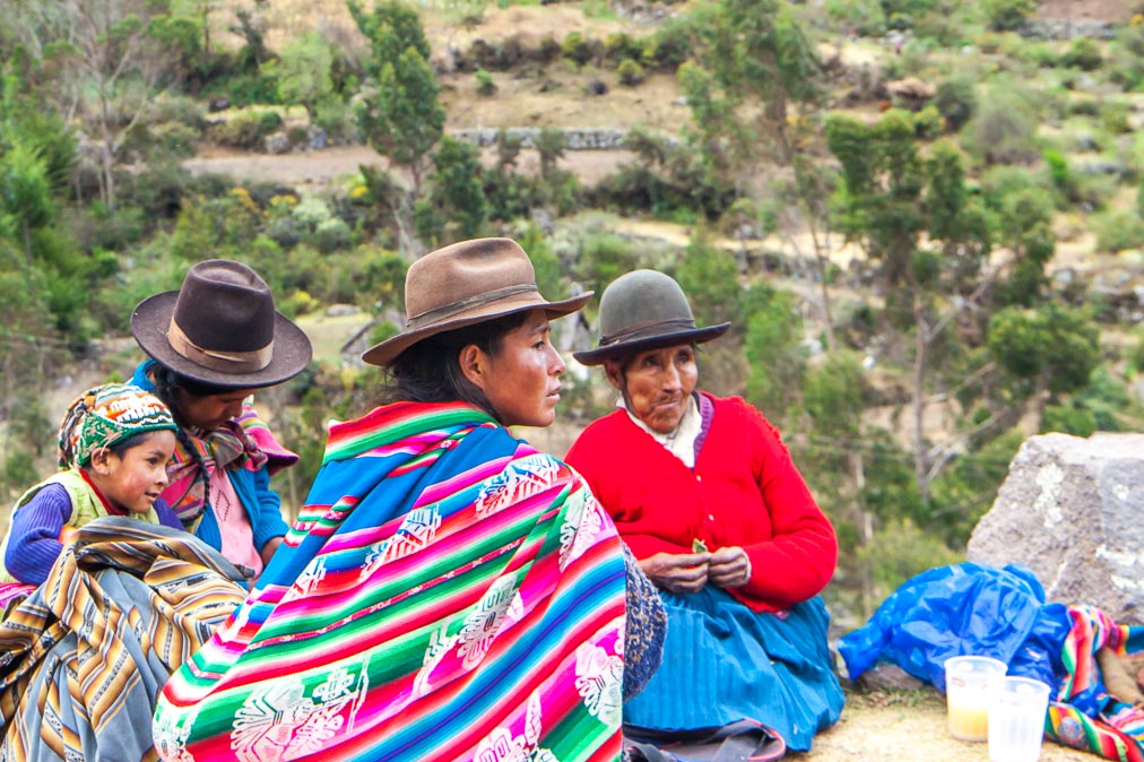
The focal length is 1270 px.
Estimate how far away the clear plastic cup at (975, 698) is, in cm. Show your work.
Edges: (975, 656), (975, 742)
Physical span ≈ 25.9 cm
Apparent span = 742 - 656 = 86 px
Distance = focal length * physical span / apparent span = 1270 * 25.9 / 86 = 382.5 cm
